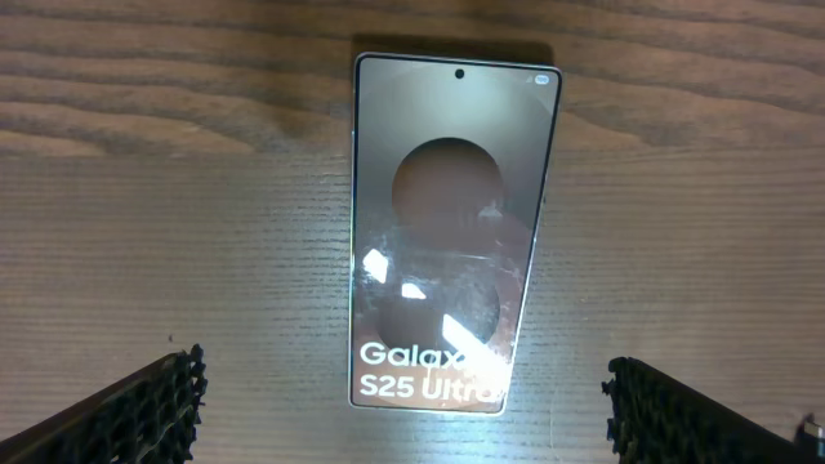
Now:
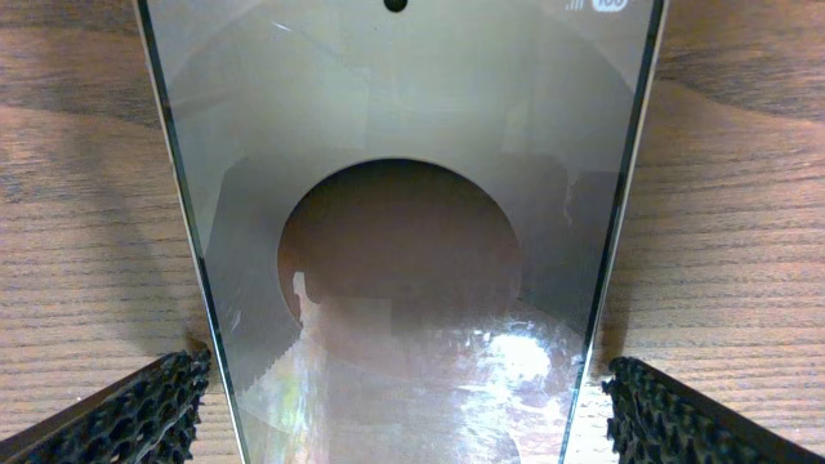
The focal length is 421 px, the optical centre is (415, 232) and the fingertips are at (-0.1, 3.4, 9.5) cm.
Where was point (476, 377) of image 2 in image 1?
[479, 251]
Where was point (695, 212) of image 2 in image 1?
[584, 175]
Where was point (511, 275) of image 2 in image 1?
[498, 196]
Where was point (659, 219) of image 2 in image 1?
[567, 177]
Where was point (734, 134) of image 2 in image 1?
[600, 139]
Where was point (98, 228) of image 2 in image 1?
[297, 167]
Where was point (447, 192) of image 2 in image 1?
[473, 153]
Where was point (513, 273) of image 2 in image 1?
[500, 195]
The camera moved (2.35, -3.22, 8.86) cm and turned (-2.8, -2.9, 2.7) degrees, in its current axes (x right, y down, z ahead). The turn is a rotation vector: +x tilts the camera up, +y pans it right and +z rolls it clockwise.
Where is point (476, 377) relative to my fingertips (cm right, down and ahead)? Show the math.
In image 1: (479, 251)
Lens distortion: small
With the camera's turn undone = (479, 251) rotated by (2.8, 2.9, -2.7) degrees = (501, 227)
Shift in y = 227 - 377 = -150 px
Pixels from centre = 227 - 232 = -5 px
Depth = (focal length * move down - pixels from centre * move ahead) / shift = (421 * (-3.22) - (-5) * 8.86) / (-150) = (-1355.62 - (-44.3)) / (-150) = -1311.32 / (-150) = 8.7 cm
Right of the camera = (x - centre x) * depth / focal length = (476 - 415) * 8.7 / 421 = 1.3 cm
Down from the camera = (y - centre y) * depth / focal length = (377 - 232) * 8.7 / 421 = 3.0 cm
From the fingertips = (right, down, depth) - fingertips = (1.3, 3.0, 8.7) - (-0.1, 3.4, 9.5) = (1.4, -0.4, -0.8) cm
Is that point where the fingertips would close? yes
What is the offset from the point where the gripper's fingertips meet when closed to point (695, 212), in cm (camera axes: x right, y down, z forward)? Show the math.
In image 1: (584, 175)
Lens distortion: small
With the camera's turn undone = (584, 175) rotated by (2.8, 2.9, -2.7) degrees = (607, 144)
Shift in x = 607 - 695 = -88 px
Pixels from centre = 607 - 415 = 192 px
Depth = (focal length * move right - pixels from centre * move ahead) / shift = (421 * 2.35 - 192 * 8.86) / (-88) = (989.35 - 1701.12) / (-88) = -711.77 / (-88) = 8.1 cm
Right of the camera = (x - centre x) * depth / focal length = (695 - 415) * 8.1 / 421 = 5.4 cm
Down from the camera = (y - centre y) * depth / focal length = (212 - 232) * 8.1 / 421 = -0.4 cm
From the fingertips = (right, down, depth) - fingertips = (5.4, -0.4, 8.1) - (-0.1, 3.4, 9.5) = (5.5, -3.8, -1.4) cm
Is that point where the fingertips would close? no
